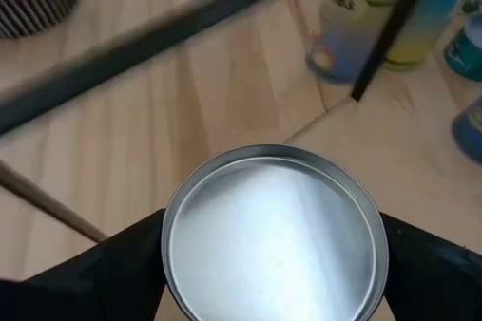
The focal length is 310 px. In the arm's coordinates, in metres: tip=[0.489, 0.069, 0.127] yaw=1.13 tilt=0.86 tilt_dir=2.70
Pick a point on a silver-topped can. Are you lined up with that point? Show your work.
Silver-topped can: pixel (275, 241)
Where the gripper would land, going straight down: (276, 227)
Gap right in the image ≈ -0.002 m
Gap up in the image ≈ -0.010 m
Image right, in the arm's axes = (cos(yaw), sin(yaw)) = (cos(1.13), sin(1.13)) = (0.427, 0.904)
Image up, in the arm's axes = (-sin(yaw), cos(yaw)) = (-0.904, 0.427)
Move = gap right × image right + gap up × image up = -0.002 × (0.427, 0.904) + (-0.010) × (-0.904, 0.427) = (0.008, -0.006) m
New position = tip + move = (0.489, 0.069) + (0.008, -0.006) = (0.497, 0.063) m
Length of the move = √(0.008² + (-0.006)²) = 0.010 m
Lined up (within 0.02 m)? 0.010 < 0.02, so yes
